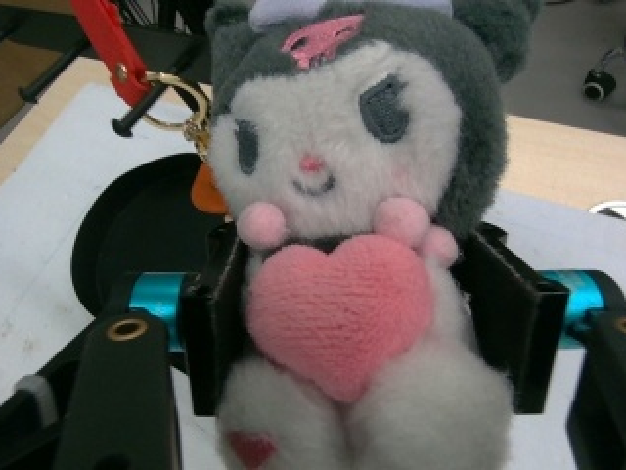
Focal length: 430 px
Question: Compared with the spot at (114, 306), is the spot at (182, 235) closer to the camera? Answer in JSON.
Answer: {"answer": false}

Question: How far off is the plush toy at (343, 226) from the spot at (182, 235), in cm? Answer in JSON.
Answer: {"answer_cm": 30.2}

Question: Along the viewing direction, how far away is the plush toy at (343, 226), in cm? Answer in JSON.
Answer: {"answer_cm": 8.0}

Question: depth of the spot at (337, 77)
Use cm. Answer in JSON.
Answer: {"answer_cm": 7.7}

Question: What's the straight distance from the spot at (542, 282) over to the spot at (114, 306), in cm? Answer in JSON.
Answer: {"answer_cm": 7.6}

